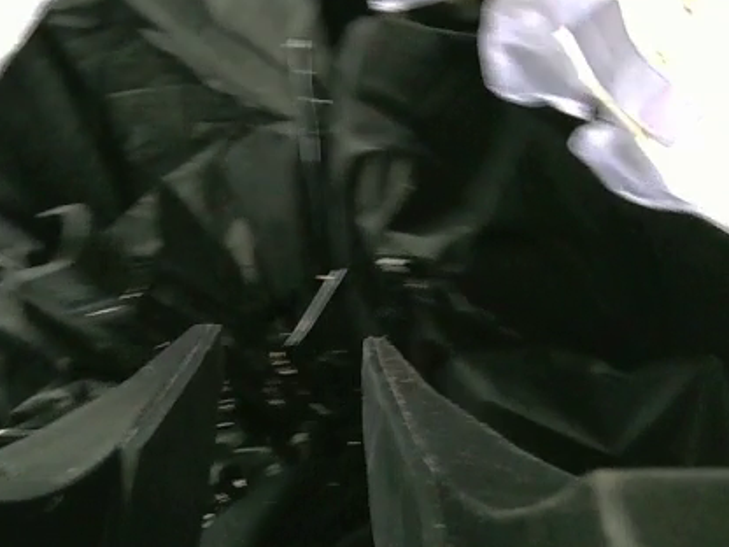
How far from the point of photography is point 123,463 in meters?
0.08

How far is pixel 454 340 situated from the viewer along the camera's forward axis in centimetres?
20.3

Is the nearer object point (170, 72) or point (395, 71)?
point (395, 71)

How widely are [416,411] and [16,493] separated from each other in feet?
0.18

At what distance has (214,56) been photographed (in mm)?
223

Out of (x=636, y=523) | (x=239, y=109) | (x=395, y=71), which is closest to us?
(x=636, y=523)

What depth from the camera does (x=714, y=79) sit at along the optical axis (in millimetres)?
390

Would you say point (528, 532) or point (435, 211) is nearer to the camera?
point (528, 532)

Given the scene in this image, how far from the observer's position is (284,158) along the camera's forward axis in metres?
0.20

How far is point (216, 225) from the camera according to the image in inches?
8.39

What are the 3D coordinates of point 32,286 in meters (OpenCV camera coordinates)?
(-0.104, 0.004, 0.207)

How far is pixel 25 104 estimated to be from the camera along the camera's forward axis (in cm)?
22.5

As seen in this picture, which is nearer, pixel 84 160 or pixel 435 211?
pixel 435 211

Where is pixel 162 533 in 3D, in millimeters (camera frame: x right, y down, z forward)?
(-28, 36, 92)

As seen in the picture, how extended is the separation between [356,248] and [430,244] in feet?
0.07

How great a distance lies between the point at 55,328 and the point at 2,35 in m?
0.57

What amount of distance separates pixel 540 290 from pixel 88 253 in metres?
0.14

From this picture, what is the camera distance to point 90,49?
0.743 ft

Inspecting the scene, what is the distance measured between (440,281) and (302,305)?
0.140 ft

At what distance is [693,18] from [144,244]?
35.3 cm

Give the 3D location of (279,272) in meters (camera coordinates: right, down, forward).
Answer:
(-0.026, 0.000, 0.209)

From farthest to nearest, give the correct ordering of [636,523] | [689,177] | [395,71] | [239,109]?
[689,177]
[239,109]
[395,71]
[636,523]

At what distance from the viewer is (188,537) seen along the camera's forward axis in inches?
4.37
